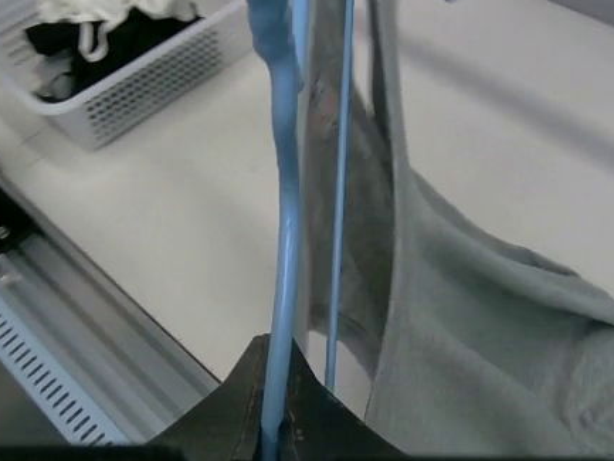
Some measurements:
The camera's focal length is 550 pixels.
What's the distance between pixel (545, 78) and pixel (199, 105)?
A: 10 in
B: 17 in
B
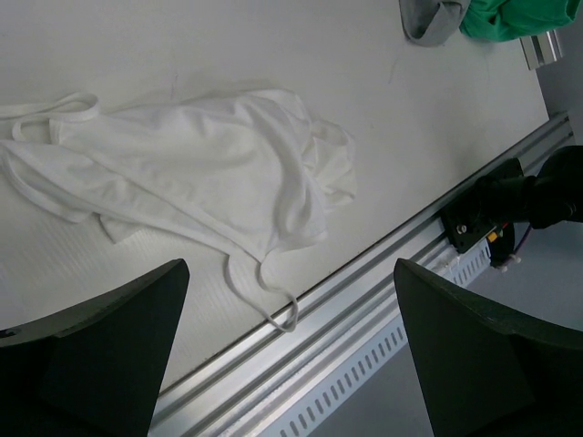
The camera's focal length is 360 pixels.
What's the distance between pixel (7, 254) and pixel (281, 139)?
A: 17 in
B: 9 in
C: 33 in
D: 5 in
B
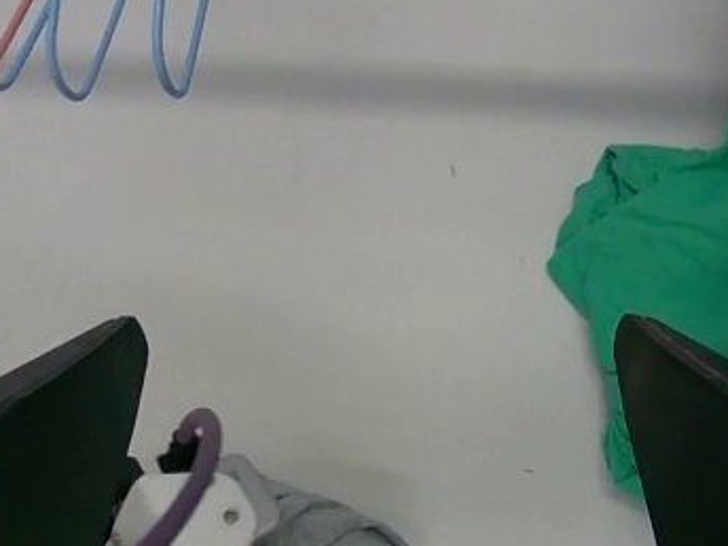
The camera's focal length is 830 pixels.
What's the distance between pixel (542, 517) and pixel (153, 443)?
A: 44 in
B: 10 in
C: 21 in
B
